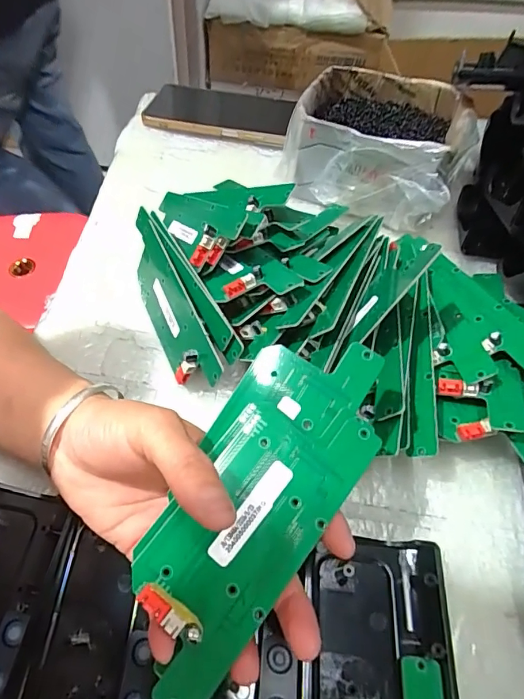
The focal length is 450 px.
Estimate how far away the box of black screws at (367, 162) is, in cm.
39.1
